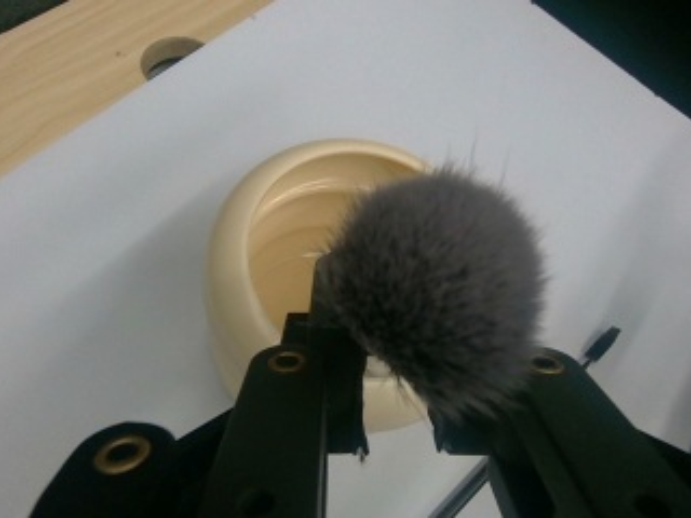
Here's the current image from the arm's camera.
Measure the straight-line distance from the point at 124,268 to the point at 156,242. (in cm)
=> About 2.0 cm apart.
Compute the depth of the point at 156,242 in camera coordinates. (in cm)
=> Its depth is about 23.6 cm.
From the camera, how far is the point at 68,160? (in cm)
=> It's roughly 24.3 cm from the lens.
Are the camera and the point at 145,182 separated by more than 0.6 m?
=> No
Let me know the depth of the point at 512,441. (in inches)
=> Maybe 2.6 in.
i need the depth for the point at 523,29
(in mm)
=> It's 365 mm away.
